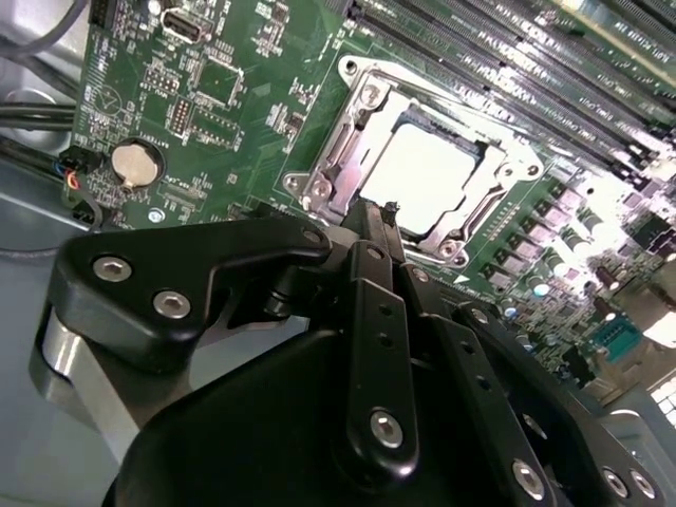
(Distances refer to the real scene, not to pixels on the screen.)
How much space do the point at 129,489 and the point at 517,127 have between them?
0.184m

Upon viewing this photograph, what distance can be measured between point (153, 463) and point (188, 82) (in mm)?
157

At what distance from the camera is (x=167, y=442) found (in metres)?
0.054

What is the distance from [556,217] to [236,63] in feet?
0.517

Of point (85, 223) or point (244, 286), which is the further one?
point (85, 223)

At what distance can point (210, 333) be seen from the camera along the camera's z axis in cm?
9.3

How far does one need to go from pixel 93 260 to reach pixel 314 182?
12.5cm

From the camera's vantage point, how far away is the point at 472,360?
0.088 m

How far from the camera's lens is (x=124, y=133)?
18.2cm

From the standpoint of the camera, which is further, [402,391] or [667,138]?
[667,138]

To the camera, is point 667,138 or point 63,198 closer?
point 667,138

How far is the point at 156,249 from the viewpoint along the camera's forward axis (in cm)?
8.1

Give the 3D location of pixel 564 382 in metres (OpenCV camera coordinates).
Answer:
(0.143, 0.082, 0.259)

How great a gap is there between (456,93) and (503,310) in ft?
0.391

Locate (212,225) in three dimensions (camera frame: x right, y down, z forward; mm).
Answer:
(-28, -6, 96)

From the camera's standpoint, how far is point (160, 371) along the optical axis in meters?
0.071

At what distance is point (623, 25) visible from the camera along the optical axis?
0.156 meters

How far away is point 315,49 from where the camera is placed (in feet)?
0.535

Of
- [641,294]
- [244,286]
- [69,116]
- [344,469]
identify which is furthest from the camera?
[641,294]

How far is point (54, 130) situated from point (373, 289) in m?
0.180

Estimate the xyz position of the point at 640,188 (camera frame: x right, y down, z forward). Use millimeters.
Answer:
(128, -26, 175)

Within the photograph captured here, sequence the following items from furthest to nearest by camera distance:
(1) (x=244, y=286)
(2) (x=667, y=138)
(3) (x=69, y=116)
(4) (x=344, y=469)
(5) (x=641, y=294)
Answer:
(5) (x=641, y=294) → (3) (x=69, y=116) → (2) (x=667, y=138) → (1) (x=244, y=286) → (4) (x=344, y=469)

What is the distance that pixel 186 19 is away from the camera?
14.7 centimetres
